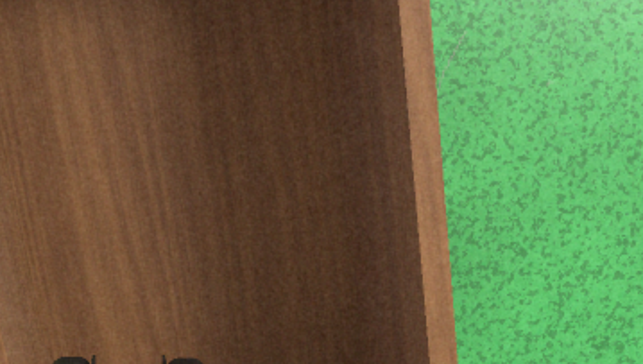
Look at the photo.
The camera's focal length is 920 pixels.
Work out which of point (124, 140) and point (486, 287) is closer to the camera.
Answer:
Point (124, 140)
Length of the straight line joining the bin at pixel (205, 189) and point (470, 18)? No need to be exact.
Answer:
10 cm
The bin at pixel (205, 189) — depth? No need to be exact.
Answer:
30 cm
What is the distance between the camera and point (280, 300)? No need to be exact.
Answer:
32 cm
